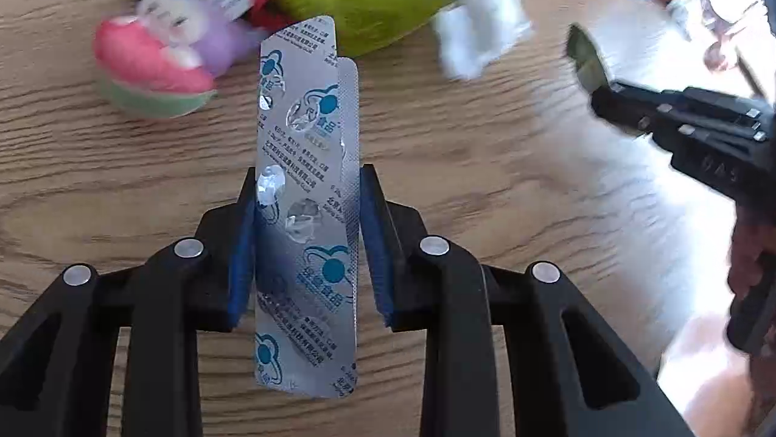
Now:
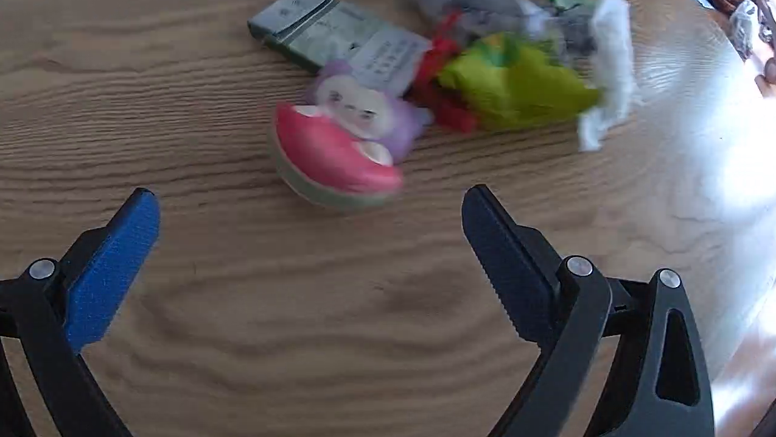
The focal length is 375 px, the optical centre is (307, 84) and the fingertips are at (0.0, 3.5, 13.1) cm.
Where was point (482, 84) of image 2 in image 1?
out of view
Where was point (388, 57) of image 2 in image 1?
out of view
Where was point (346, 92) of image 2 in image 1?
[164, 3]
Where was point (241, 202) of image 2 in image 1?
[77, 121]
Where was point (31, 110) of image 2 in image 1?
out of view
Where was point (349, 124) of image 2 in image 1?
[162, 31]
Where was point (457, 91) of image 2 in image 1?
out of view
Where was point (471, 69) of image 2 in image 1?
out of view
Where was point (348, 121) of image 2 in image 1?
[162, 28]
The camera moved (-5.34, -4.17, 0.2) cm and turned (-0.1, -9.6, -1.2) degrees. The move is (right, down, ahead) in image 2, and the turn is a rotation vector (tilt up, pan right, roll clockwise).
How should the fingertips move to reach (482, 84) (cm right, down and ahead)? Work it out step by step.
Match in image 1: out of view, so can't triangulate
Estimated depth ≈ 15.8 cm
Right of the camera ≈ 8.0 cm
Down from the camera ≈ 0.0 cm
Offset = (right, down, depth) − fingertips = (8.0, 0.0, 15.8) − (0.0, 3.5, 13.1) = (8.0, -3.5, 2.7) cm
Would closing now pinch that exact spot? no
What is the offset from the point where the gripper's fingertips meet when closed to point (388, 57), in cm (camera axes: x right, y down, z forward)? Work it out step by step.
Match in image 1: out of view, so can't triangulate
Estimated depth ≈ 21.3 cm
Right of the camera = (x − centre x) × depth ÷ focal length = (388 − 307) × 21.3 ÷ 375 = 4.6 cm
Down from the camera = (y − centre y) × depth ÷ focal length = (57 − 84) × 21.3 ÷ 375 = -1.5 cm
Offset = (right, down, depth) − fingertips = (4.6, -1.5, 21.3) − (0.0, 3.5, 13.1) = (4.6, -5.0, 8.2) cm
Would closing now pinch that exact spot? no
